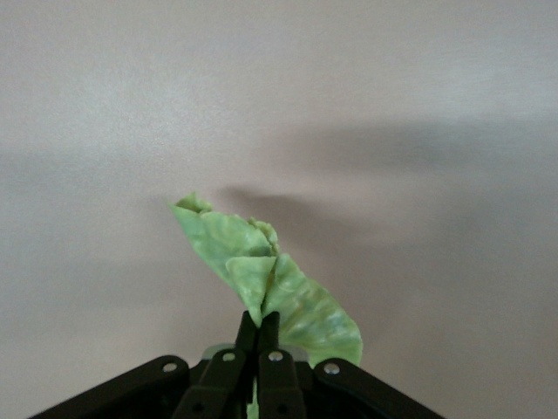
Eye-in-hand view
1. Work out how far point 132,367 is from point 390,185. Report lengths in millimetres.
~247 millimetres
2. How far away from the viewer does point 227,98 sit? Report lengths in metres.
~0.225 metres
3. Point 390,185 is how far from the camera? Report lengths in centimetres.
~23.8 centimetres
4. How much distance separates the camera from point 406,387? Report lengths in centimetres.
~27.6 centimetres
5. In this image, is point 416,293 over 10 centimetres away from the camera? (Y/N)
Y
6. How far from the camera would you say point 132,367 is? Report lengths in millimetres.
~272 millimetres
